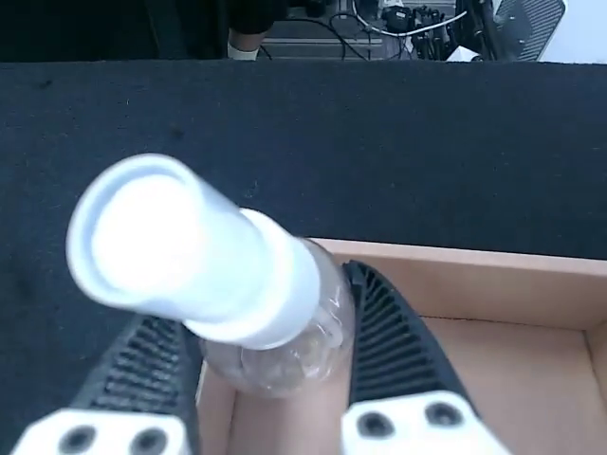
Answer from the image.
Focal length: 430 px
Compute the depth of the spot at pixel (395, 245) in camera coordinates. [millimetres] The depth is 169mm.
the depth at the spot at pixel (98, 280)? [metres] 0.070m, roughly.
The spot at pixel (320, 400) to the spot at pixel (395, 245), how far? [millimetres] Around 71mm, point to point.
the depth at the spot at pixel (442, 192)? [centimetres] 22.1cm.
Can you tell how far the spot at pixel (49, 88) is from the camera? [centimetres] That's 27.6cm.
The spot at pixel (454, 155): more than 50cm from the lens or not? No
